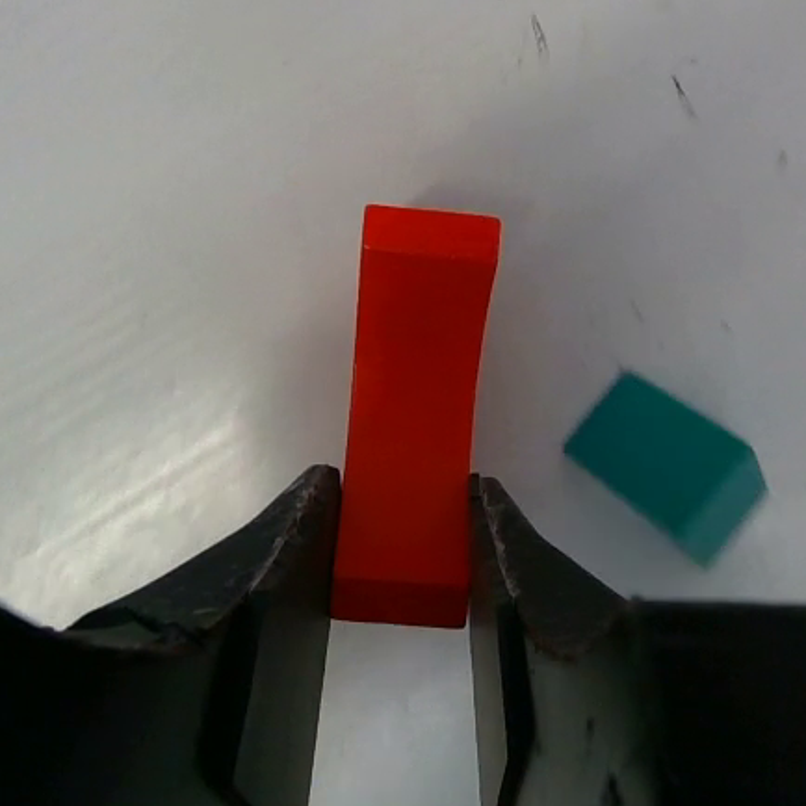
Query: gripper aperture needed for the green block @ <676, 465>? (in inches)
Result: The green block @ <676, 465>: about 1.0 in.
Query: Which lies at the greater depth: the green block @ <676, 465> or the red block @ <428, 262>?
Result: I'd go with the green block.
Query: What length does the green block @ <676, 465> have? (in inches)
Result: Approximately 1.8 in.
Query: Quick check: how far is the red block @ <428, 262> from the green block @ <676, 465>? (in inches)
Result: Best guess: 3.0 in.
